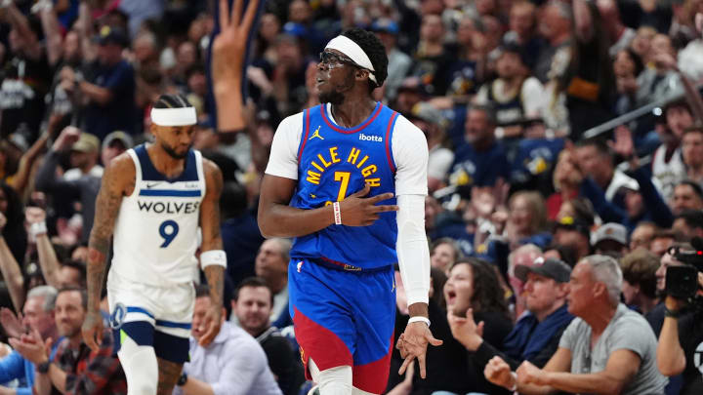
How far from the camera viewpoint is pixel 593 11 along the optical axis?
77.8ft

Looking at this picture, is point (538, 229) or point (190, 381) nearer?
point (190, 381)

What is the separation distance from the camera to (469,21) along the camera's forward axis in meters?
29.7

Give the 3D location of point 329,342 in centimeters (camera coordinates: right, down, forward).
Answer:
(-10, 66, 1043)

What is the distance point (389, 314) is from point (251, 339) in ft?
17.7

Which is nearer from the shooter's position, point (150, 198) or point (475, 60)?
point (150, 198)

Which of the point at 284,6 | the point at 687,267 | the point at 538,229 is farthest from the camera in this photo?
the point at 284,6

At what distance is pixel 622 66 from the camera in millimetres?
24781

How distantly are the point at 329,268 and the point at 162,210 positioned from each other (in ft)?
11.0

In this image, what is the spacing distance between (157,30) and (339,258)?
25280mm

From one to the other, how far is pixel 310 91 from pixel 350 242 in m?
16.7

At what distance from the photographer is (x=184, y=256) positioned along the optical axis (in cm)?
1408

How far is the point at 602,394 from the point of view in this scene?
1424cm

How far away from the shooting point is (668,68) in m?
23.2

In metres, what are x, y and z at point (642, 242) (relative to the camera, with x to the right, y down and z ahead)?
(2.32, 0.36, 18.28)

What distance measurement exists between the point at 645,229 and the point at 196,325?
389 centimetres

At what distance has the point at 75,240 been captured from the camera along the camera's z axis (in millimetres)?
23703

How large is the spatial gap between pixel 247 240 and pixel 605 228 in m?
3.73

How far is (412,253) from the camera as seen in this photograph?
34.2 ft

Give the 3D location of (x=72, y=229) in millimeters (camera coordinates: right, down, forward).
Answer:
(-2965, 343, 24453)

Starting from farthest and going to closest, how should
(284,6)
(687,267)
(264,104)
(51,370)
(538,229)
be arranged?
(284,6)
(264,104)
(538,229)
(51,370)
(687,267)

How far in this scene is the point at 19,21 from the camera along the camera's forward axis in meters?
33.0

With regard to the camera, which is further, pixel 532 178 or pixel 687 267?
pixel 532 178
